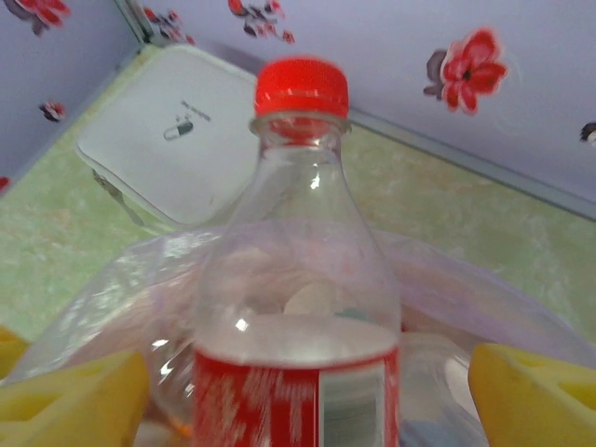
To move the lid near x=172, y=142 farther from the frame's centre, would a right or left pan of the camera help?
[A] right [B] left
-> A
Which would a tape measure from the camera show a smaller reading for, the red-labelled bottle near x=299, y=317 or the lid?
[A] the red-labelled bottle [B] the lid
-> A
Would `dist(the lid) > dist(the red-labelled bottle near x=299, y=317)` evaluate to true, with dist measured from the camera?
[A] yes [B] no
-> A
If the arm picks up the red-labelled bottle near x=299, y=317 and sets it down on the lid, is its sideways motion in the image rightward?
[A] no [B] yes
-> A
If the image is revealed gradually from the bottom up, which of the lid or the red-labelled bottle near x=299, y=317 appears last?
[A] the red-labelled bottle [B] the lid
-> B
